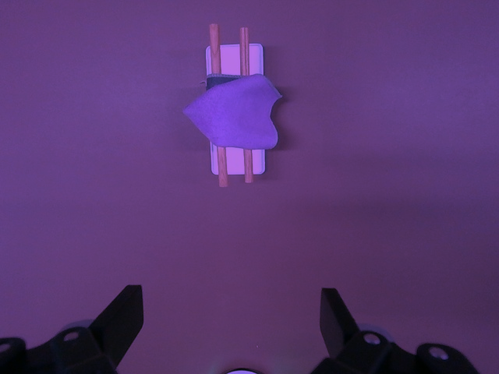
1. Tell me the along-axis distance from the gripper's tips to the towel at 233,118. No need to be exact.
303 mm
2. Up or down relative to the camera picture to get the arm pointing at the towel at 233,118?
up
